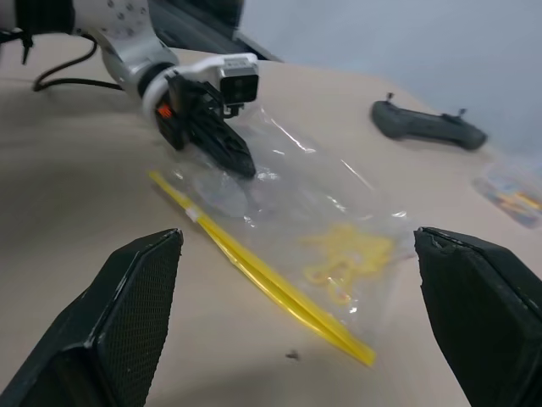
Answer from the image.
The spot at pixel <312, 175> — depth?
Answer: The range from the camera to the spot at pixel <312, 175> is 35.8 centimetres.
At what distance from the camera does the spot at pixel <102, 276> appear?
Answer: The depth of the spot at pixel <102, 276> is 6.9 centimetres.
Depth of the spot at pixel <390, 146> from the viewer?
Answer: From the lens, the spot at pixel <390, 146> is about 50.3 centimetres away.
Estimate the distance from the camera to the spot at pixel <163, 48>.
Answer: The depth of the spot at pixel <163, 48> is 32.5 centimetres.
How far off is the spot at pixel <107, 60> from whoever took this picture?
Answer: Measured from the camera, the spot at pixel <107, 60> is 31.9 centimetres away.
